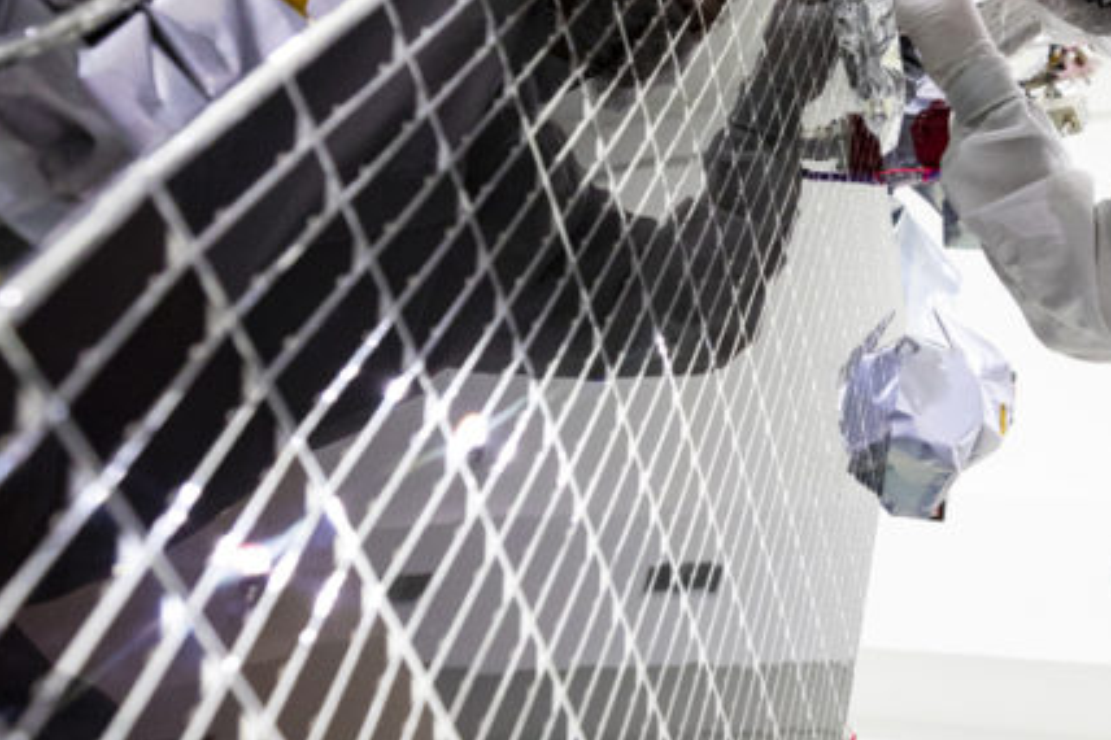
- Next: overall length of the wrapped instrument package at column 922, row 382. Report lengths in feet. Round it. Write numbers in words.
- one foot
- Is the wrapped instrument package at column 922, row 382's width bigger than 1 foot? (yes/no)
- no
